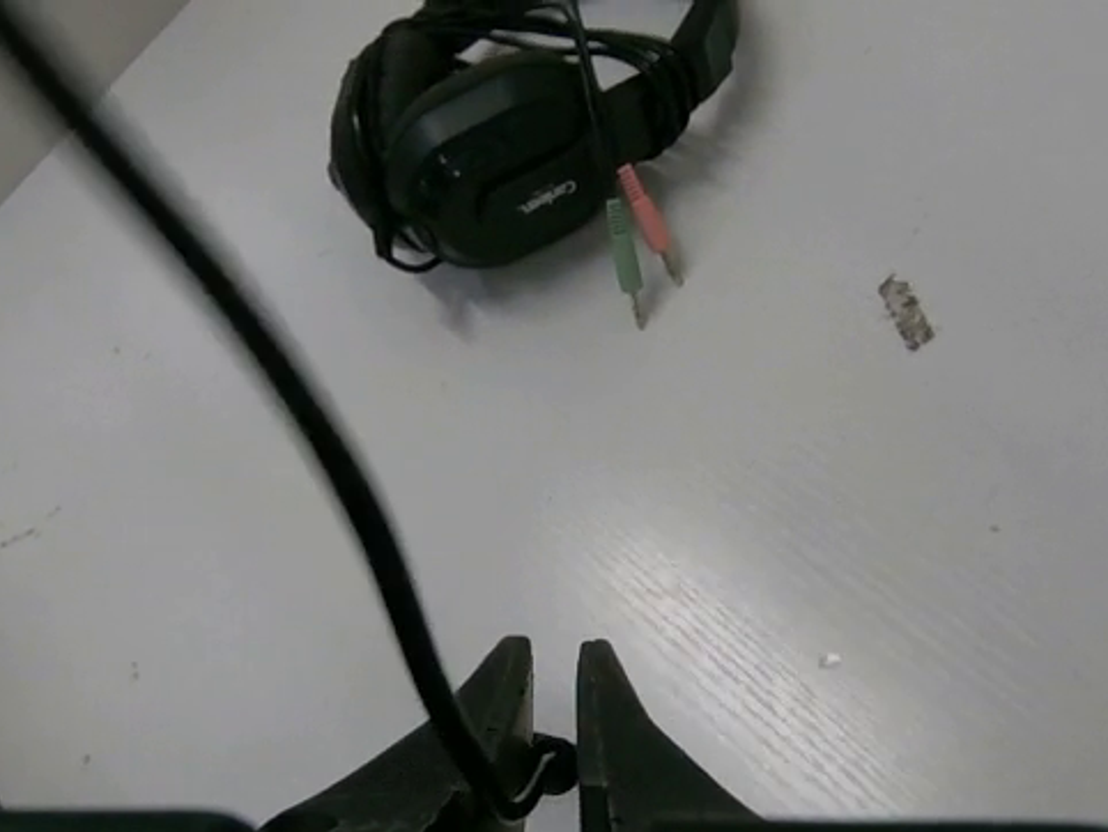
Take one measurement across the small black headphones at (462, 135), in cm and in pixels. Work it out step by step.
True size ≈ 13.5 cm
Edge pixels: (332, 135), (681, 135)
Size in the image = 681 - 332 = 349 px
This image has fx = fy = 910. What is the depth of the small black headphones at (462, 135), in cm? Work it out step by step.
Distance = focal length * true size / size in the image = 910 * 13.5 / 349 = 35.2 cm
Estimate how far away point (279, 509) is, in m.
0.383
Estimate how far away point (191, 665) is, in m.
0.370
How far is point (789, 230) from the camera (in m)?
0.332
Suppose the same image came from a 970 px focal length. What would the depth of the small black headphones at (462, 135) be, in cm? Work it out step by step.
Distance = focal length * true size / size in the image = 970 * 13.5 / 349 = 37.5 cm
